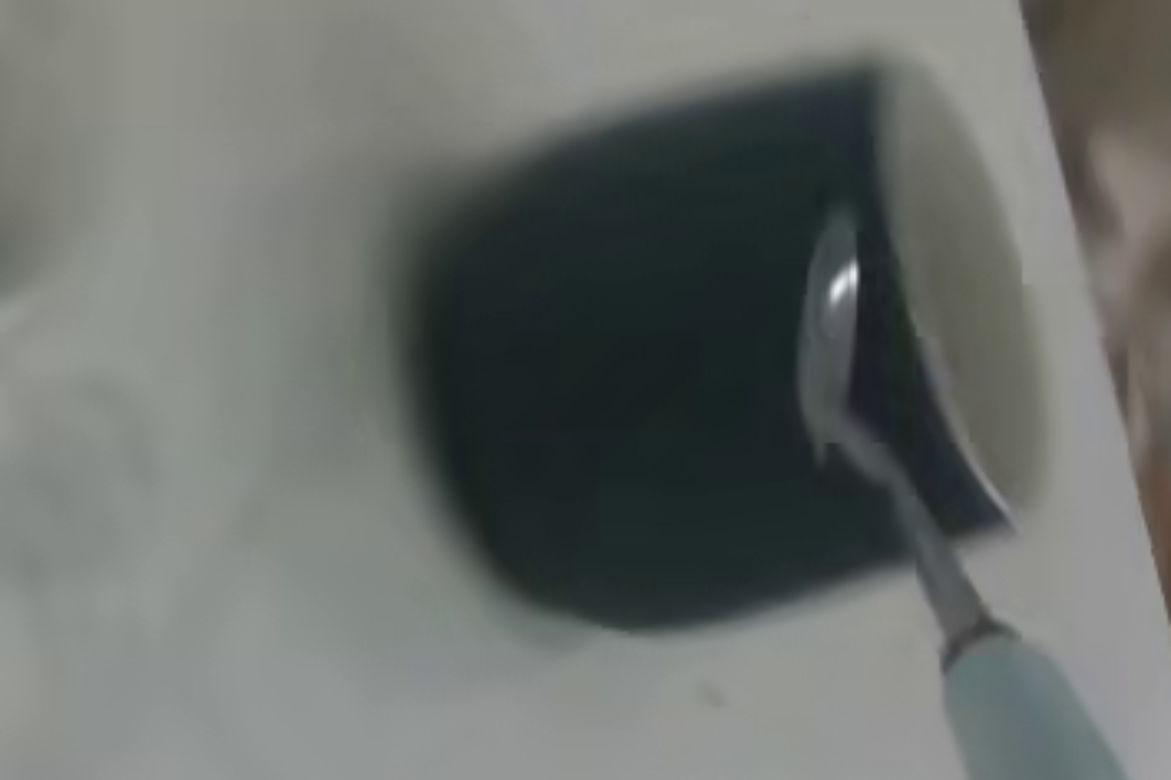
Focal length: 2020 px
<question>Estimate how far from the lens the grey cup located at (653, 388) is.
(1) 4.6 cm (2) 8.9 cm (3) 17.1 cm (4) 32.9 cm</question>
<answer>4</answer>
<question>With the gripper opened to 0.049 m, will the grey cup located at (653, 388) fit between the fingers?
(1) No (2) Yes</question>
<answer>1</answer>
